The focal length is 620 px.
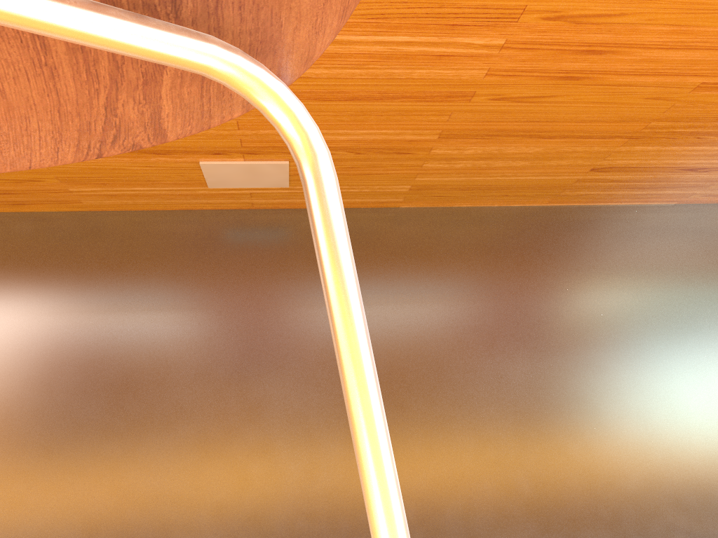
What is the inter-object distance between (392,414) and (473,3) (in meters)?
0.64

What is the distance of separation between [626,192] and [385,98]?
1.79 ft

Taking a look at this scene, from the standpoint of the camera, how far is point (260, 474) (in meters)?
0.92

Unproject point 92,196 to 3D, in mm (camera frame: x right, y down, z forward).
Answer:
(-392, -107, 916)

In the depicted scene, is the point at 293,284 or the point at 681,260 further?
the point at 681,260

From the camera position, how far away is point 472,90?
65cm

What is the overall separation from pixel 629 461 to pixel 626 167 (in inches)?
18.3

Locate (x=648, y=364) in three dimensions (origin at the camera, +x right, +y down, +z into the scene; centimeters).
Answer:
(48, 16, 103)

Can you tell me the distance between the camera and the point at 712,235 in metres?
1.09

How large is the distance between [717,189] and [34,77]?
3.55 ft

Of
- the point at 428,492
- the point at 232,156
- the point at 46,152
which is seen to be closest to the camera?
the point at 46,152

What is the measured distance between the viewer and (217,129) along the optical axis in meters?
0.72

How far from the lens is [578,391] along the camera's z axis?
3.29 ft

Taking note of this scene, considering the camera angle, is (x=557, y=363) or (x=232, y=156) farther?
(x=557, y=363)

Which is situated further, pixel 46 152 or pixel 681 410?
pixel 681 410

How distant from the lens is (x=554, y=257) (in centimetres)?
105

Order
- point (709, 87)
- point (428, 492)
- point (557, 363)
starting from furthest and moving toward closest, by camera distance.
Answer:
point (557, 363)
point (428, 492)
point (709, 87)

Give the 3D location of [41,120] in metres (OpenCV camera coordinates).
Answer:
(-0.11, -0.05, 0.21)

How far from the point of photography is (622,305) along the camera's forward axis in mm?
1045

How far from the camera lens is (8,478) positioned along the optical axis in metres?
0.89

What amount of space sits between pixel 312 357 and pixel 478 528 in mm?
361

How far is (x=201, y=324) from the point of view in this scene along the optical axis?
3.16ft

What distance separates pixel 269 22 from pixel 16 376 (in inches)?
35.2
